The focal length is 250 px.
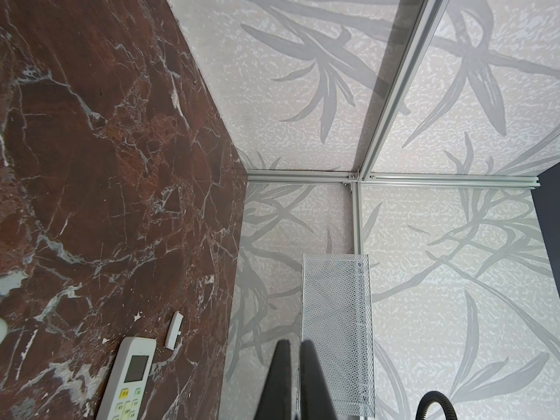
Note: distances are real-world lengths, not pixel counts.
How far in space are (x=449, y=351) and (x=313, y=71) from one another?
76.0cm

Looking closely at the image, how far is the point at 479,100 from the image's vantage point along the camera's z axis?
0.523m

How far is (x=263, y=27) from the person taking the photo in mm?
436

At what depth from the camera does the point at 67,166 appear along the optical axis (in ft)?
0.779

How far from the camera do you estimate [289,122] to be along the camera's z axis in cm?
65.2

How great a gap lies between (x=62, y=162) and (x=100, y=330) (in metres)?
0.162

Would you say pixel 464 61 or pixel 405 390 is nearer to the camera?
pixel 464 61

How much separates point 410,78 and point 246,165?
1.794 ft

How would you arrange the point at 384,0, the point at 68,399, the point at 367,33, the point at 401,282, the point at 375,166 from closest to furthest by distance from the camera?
the point at 68,399 → the point at 384,0 → the point at 367,33 → the point at 401,282 → the point at 375,166

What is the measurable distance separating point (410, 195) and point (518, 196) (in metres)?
0.350

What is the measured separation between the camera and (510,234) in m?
0.739

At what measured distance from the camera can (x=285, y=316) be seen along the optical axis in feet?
2.437

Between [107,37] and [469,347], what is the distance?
0.955m

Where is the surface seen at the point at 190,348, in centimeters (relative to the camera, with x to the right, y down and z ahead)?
(-16.2, 23.7, 47.7)

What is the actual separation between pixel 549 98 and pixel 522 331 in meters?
0.571

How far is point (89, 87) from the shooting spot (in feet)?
0.843

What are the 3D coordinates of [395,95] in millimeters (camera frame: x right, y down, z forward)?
(233, -213, 489)

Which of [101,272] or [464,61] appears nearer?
[101,272]

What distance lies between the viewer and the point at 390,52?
17.80 inches

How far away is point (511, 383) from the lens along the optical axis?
2.037 feet

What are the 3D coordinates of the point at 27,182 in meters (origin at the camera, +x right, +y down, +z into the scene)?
(-0.190, -0.020, 0.207)

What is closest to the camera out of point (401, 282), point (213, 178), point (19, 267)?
point (19, 267)

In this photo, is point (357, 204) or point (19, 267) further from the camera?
point (357, 204)
